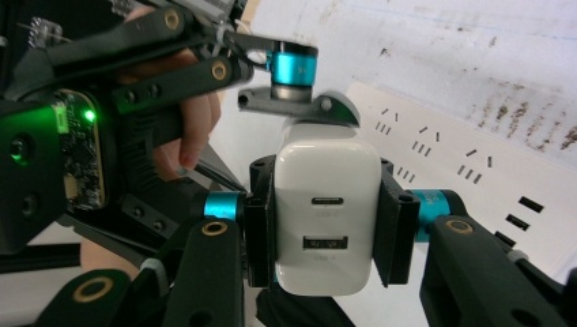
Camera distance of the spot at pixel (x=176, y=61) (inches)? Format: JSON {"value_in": 4.6}
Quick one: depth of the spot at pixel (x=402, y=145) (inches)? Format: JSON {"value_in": 10.1}
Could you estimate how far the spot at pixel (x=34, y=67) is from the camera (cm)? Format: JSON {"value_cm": 10.9}
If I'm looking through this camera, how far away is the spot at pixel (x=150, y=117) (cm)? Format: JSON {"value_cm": 13.0}
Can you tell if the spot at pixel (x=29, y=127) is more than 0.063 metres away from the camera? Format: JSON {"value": true}
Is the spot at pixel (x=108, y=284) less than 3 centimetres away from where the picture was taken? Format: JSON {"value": false}
